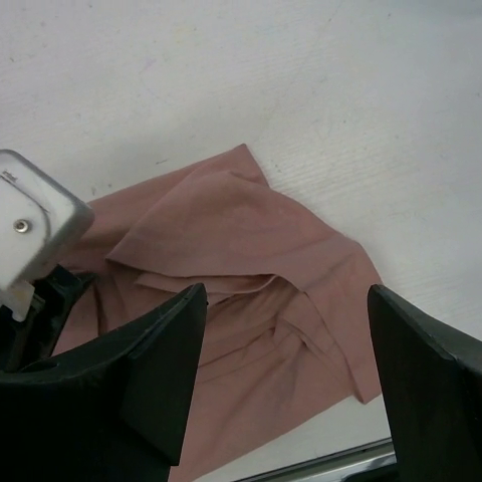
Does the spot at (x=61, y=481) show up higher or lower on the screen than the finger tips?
In the camera image, the spot at (x=61, y=481) appears lower than the finger tips.
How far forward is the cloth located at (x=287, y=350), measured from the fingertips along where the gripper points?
Something like 5.9 cm.
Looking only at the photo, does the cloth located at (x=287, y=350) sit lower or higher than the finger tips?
In the photo, the cloth located at (x=287, y=350) appears lower than the finger tips.
